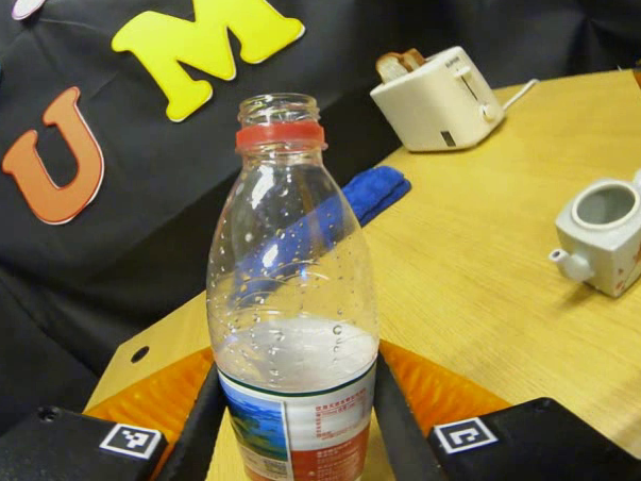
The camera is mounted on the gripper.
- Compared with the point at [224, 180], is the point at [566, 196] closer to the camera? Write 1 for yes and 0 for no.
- 1
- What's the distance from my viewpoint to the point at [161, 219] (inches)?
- ~24.8 inches.
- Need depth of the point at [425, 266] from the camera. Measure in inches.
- ~13.3 inches.
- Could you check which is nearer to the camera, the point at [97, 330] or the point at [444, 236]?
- The point at [444, 236].
